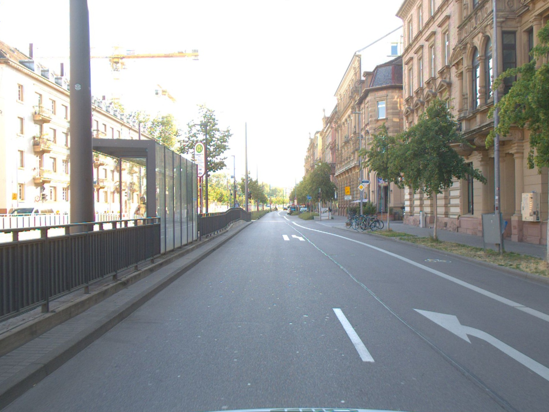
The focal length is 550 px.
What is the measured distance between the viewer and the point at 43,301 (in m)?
6.39

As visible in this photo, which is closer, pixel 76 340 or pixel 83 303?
pixel 76 340

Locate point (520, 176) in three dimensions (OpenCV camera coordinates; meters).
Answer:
(9.80, -1.10, 21.91)

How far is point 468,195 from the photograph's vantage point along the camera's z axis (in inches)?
1164

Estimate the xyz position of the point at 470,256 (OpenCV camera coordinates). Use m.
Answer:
(6.27, 1.53, 17.60)

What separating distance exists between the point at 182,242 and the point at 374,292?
784 centimetres

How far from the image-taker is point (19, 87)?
56232mm

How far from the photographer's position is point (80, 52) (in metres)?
8.88

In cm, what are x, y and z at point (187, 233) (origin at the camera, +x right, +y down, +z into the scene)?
(-277, 85, 1776)

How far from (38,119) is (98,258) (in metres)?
56.1

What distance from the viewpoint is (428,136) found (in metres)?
22.9

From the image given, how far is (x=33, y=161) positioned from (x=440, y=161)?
48.6 m

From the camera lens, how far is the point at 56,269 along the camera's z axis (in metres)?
6.78

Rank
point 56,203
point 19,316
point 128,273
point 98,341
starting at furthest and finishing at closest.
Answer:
1. point 56,203
2. point 128,273
3. point 98,341
4. point 19,316

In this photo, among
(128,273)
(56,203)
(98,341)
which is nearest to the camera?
(98,341)

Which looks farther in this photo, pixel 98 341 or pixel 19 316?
pixel 98 341

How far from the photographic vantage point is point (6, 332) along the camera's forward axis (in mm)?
5555

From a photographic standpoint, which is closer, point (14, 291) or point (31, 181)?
point (14, 291)

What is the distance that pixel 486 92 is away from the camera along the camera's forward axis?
23.1 meters

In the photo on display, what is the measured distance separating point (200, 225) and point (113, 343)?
14.1m

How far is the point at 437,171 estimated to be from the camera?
72.0ft

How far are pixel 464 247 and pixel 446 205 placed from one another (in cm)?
1288

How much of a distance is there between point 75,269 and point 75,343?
1.73m
